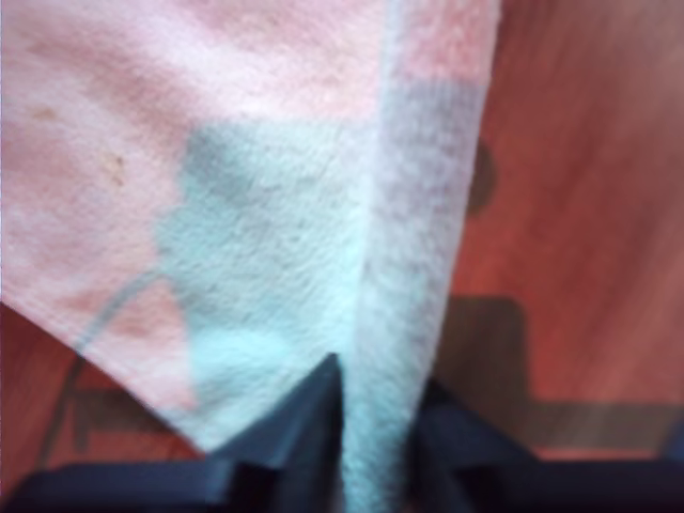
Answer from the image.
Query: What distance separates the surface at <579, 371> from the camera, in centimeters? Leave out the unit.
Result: 13
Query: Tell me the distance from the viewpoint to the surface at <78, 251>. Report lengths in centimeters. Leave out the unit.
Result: 15
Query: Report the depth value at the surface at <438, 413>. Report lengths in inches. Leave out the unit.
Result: 4
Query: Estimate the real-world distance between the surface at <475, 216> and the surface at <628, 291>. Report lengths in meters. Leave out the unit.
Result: 0.05
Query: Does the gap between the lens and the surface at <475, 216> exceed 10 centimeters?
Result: yes
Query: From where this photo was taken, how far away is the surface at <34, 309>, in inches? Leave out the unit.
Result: 6
